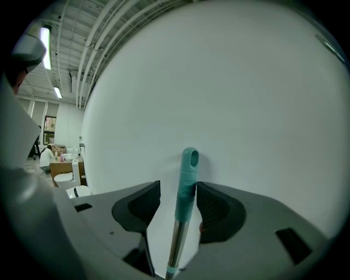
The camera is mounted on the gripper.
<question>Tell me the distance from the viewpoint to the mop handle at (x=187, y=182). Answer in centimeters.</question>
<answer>10.2 cm</answer>
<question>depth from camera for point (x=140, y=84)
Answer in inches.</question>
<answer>7.6 in</answer>
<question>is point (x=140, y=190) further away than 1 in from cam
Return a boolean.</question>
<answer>true</answer>
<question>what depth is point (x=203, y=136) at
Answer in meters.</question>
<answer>0.120 m</answer>
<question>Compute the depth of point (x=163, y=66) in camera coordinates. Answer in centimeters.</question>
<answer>16.2 cm</answer>
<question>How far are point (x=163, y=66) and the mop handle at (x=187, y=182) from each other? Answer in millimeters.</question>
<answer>249 mm</answer>
